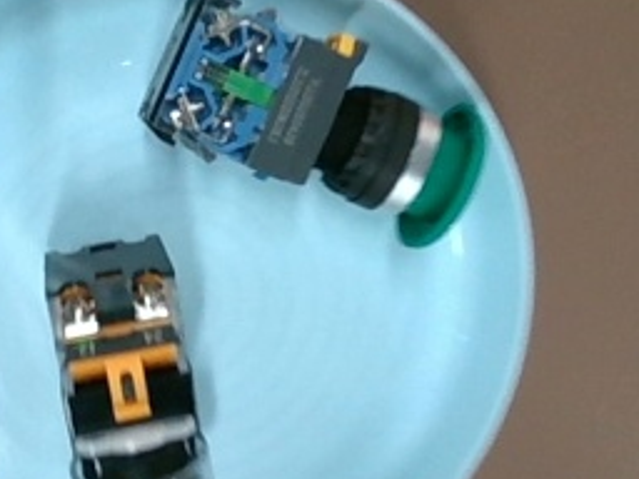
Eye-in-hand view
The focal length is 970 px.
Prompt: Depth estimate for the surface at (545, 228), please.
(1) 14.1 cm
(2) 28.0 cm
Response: (2) 28.0 cm

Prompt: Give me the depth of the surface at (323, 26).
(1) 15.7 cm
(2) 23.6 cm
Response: (2) 23.6 cm

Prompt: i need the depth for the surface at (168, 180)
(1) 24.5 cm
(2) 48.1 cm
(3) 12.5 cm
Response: (1) 24.5 cm

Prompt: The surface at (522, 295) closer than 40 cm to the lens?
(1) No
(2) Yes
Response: (2) Yes

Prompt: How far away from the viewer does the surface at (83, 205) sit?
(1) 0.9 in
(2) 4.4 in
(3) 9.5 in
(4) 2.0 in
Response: (3) 9.5 in

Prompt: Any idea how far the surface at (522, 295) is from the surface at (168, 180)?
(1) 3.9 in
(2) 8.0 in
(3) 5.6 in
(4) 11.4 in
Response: (1) 3.9 in

